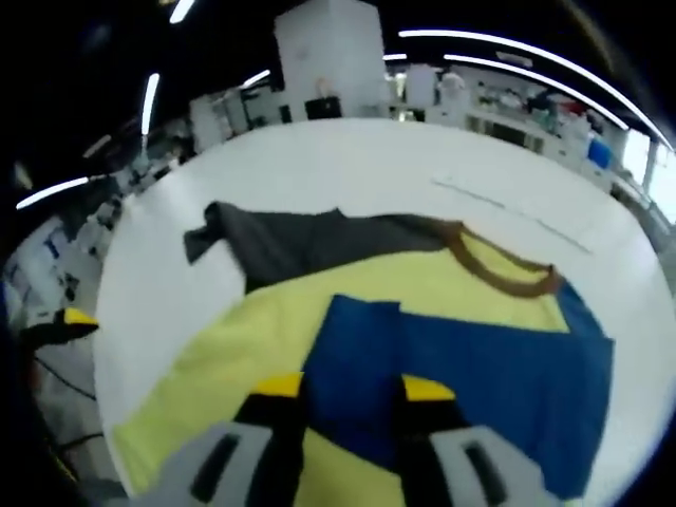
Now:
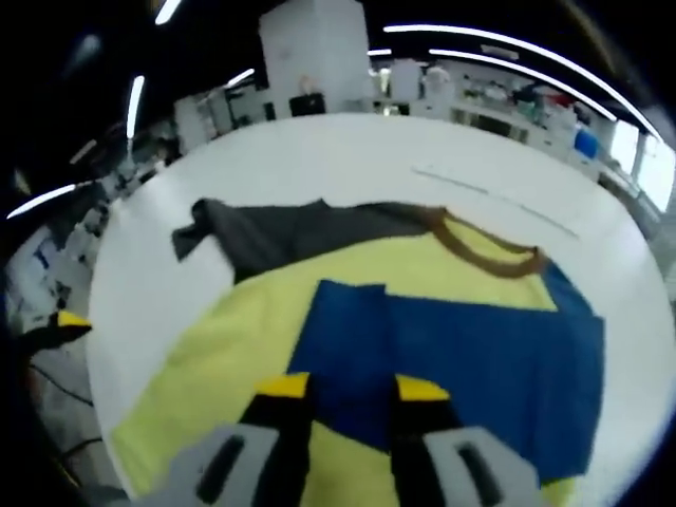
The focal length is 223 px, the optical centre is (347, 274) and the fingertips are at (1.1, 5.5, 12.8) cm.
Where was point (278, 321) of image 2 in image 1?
[290, 333]
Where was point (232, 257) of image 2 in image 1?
[244, 264]
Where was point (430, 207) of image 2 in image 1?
[447, 221]
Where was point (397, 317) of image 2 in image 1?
[411, 335]
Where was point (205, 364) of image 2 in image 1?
[213, 372]
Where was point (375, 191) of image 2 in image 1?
[392, 201]
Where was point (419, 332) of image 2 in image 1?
[432, 351]
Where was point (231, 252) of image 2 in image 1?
[244, 259]
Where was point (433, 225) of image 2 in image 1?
[450, 240]
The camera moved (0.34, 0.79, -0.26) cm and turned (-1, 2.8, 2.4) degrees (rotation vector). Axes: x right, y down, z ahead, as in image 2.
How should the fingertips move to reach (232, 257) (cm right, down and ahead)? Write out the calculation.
In image 1: (244, 264)
Lens distortion: small
Corrected for the turn = (244, 264) rotated by (1, -2.8, -2.4) degrees = (230, 264)
Shift in y = 264 - 257 = 7 px, too small to triangulate
Estimated depth ≈ 20.1 cm
Right of the camera ≈ -11.4 cm
Down from the camera ≈ -1.7 cm
From the fingertips = (right, down, depth) - fingertips = (-11.4, -1.7, 20.1) - (1.1, 5.5, 12.8) = (-12.5, -7.2, 7.3) cm
Would closing now pinch that exact spot? no
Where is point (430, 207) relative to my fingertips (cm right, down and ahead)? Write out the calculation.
In image 1: (447, 221)
Lens distortion: small
Corrected for the turn = (447, 221) rotated by (1, -2.8, -2.4) degrees = (432, 214)
Shift in y = 214 - 207 = 7 px, too small to triangulate
Estimated depth ≈ 22.6 cm
Right of the camera ≈ 9.2 cm
Down from the camera ≈ -7.4 cm
From the fingertips = (right, down, depth) - fingertips = (9.2, -7.4, 22.6) - (1.1, 5.5, 12.8) = (8.1, -12.9, 9.8) cm
Would closing now pinch that exact spot? no
